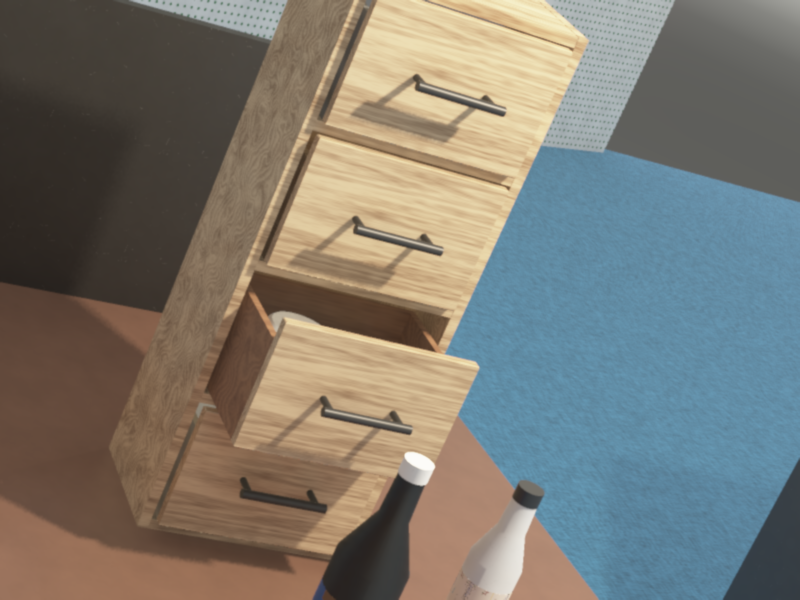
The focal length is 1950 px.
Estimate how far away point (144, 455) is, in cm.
215.7
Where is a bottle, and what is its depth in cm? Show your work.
Pixel: (499, 550)
Opposite edges: (482, 537), (522, 557)
Apparent size = √((522 - 482)² + (557 - 537)²) = 45 px
Real size ≈ 4.7 cm
Distance from the camera = focal length × real size / apparent size = 1950 × 4.7 / 45 = 203.7 cm
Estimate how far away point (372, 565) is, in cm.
183.0
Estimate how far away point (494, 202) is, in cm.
206.5
